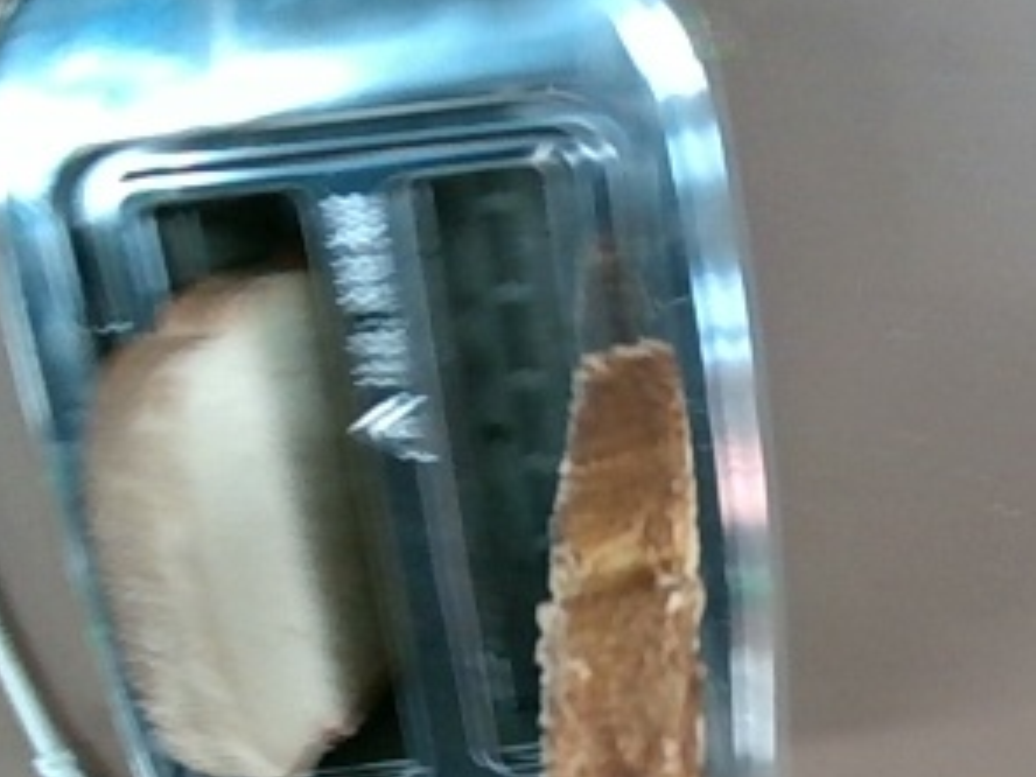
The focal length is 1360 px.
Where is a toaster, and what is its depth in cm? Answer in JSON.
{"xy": [428, 82], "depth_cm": 26.6}
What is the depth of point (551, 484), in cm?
30.6
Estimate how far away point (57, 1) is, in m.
0.26
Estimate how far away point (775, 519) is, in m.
0.49
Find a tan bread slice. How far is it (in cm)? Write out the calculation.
Pixel: (229, 533)
Opposite edges: (95, 561), (353, 513)
Size in pixels = √((353 - 95)² + (561 - 513)²) = 262 px
Real size ≈ 5.5 cm
Distance = focal length × real size / size in pixels = 1360 × 5.5 / 262 = 28.5 cm
